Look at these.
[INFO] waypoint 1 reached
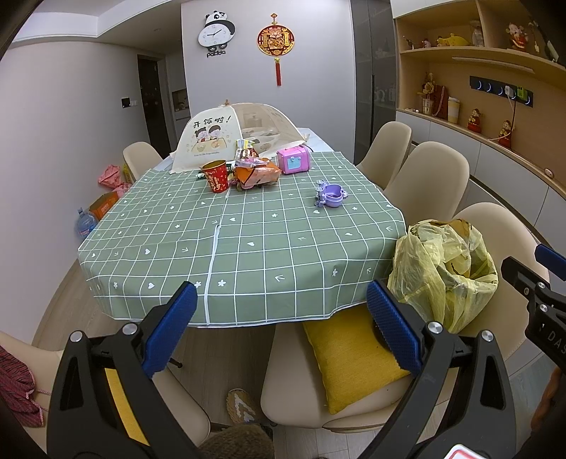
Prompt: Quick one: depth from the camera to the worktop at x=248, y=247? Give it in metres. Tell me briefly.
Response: Roughly 0.422 metres.

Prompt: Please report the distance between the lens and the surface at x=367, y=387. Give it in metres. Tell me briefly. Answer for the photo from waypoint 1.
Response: Close to 0.363 metres.

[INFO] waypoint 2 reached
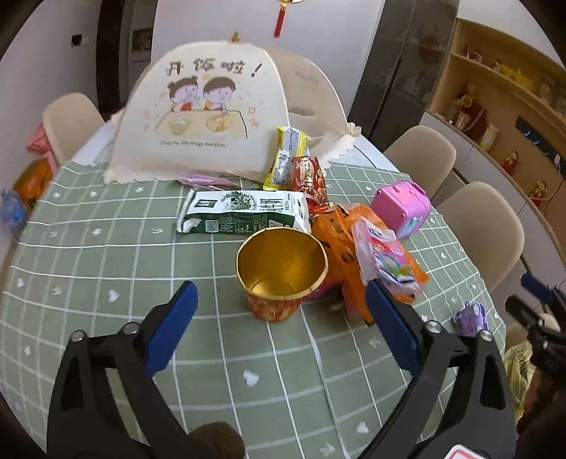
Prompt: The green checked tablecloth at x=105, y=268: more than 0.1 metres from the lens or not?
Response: yes

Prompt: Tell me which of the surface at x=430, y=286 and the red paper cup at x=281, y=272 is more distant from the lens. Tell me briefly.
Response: I think the surface at x=430, y=286.

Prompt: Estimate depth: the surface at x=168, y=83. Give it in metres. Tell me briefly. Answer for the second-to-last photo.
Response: Looks like 3.259 metres.

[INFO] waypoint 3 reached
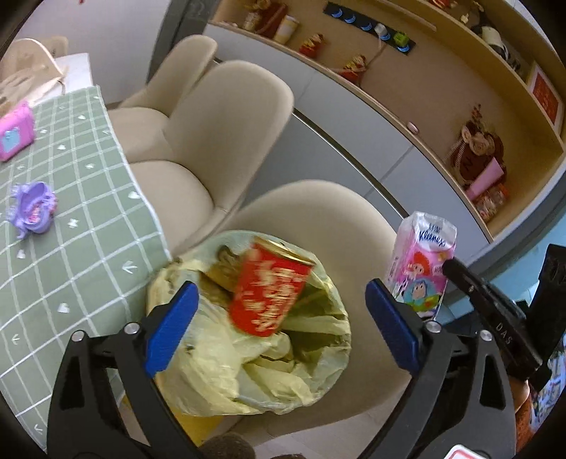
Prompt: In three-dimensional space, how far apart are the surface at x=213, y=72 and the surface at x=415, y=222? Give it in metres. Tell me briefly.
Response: Best guess: 0.731 metres.

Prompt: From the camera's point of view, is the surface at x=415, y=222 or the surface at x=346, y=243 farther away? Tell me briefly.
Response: The surface at x=346, y=243, it's more distant.

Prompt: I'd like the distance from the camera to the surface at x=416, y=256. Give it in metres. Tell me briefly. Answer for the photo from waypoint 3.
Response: It's about 0.171 metres away.

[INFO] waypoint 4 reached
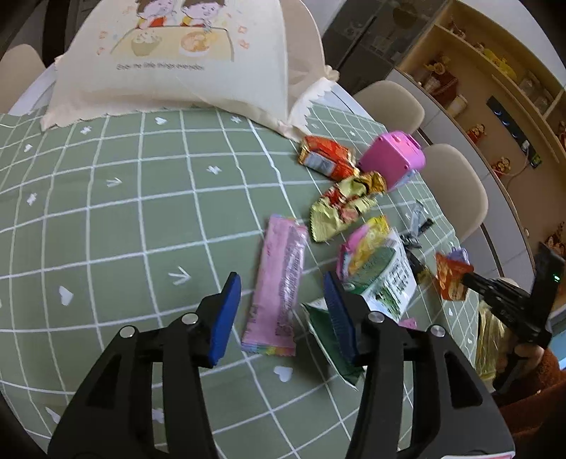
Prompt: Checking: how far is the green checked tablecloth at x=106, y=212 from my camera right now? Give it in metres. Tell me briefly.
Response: I'd estimate 0.136 metres.

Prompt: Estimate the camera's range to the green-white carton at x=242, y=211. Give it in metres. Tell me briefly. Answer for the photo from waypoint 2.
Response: It's 0.258 metres away.

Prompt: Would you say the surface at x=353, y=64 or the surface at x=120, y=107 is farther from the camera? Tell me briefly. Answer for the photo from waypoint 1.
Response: The surface at x=120, y=107 is more distant.

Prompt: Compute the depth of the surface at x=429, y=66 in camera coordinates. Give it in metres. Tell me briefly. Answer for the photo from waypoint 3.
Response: It's roughly 0.552 metres from the lens.

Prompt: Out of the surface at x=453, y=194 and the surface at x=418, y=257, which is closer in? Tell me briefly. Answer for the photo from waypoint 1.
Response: That would be the surface at x=418, y=257.

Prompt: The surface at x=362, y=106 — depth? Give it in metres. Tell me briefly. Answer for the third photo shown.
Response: The surface at x=362, y=106 sits about 0.591 metres away.

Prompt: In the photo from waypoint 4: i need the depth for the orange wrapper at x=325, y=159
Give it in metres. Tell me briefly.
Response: Depth: 0.257 metres.

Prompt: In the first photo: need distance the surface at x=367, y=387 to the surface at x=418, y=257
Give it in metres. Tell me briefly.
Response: About 0.324 metres apart.

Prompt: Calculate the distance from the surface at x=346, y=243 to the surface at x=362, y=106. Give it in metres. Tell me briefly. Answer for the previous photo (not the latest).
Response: Estimated: 0.539 metres.

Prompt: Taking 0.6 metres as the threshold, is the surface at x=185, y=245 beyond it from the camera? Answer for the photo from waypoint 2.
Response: no

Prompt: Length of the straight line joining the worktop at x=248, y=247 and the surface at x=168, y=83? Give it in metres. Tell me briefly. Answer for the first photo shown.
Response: About 4.622 metres.

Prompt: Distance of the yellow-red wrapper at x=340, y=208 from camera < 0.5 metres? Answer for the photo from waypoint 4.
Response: yes

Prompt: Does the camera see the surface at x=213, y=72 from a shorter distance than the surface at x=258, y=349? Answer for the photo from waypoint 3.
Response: no

